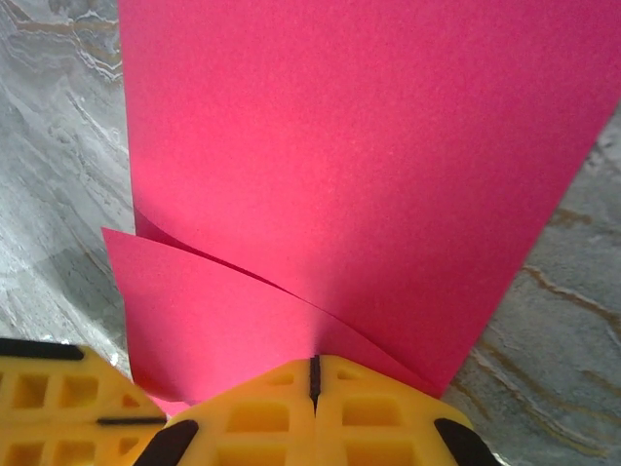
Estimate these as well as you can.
From the lens, the spot at [426, 127] is about 6.2 centimeters away.
The spot at [419, 260] is at a depth of 7.1 centimeters.
The estimated distance from the spot at [14, 187] to the spot at [419, 260] is 18.1 centimeters.
The camera sees the spot at [361, 134] at a depth of 6.9 centimeters.
Measured from the camera, the spot at [431, 130] is 6.2 centimeters away.
Of the spot at [441, 164] and the spot at [14, 187], the shallower in depth is the spot at [441, 164].
